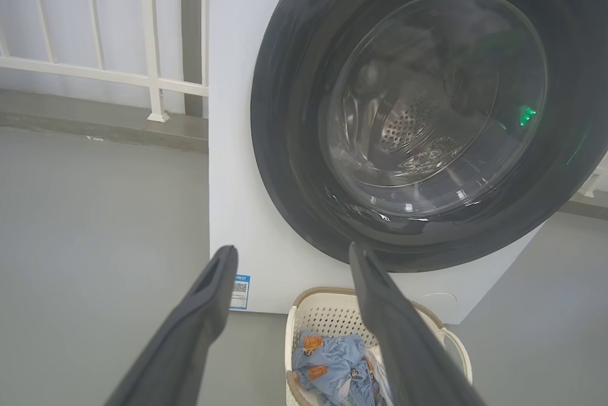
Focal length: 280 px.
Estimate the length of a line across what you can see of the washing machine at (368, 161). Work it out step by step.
Physical span ≈ 52.5 cm
Edge pixels: (209, 161), (598, 161)
Span in pixels = 598 - 209 = 389 px
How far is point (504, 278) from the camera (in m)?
0.828
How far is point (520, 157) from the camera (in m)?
0.398
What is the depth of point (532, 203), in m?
0.408
